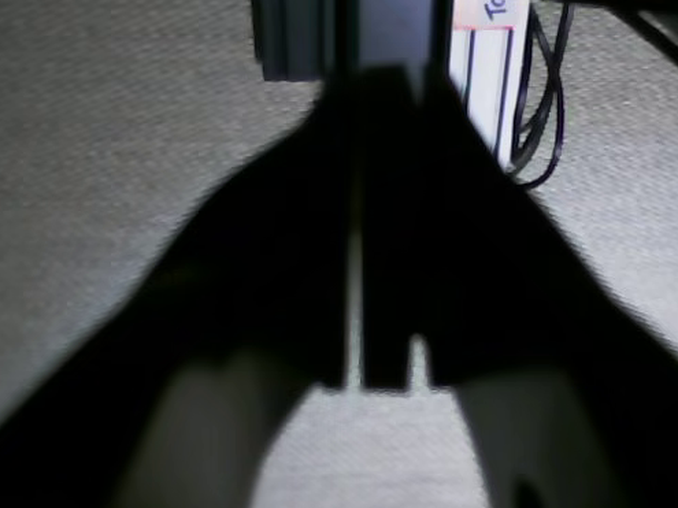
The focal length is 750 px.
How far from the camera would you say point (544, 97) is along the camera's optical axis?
65.6 cm

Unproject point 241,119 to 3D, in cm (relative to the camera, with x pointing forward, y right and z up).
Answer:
(71.3, -9.2, 13.0)

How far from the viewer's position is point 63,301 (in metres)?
0.866

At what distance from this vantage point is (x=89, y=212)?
0.785 m

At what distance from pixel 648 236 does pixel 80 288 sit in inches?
24.61

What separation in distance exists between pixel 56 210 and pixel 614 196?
1.879 ft

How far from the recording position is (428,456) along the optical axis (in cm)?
105.0

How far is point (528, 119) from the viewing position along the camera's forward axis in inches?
26.32

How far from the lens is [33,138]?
2.389ft

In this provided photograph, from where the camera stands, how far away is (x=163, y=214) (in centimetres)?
78.5

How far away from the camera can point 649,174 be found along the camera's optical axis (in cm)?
73.0

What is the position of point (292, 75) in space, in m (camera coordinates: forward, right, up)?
(0.635, -0.039, 0.154)

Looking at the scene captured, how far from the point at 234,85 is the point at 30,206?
0.258 metres

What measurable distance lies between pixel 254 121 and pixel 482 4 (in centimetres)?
25.2

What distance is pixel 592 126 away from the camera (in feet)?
2.271

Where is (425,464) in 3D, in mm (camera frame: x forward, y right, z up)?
(1063, 123, -292)
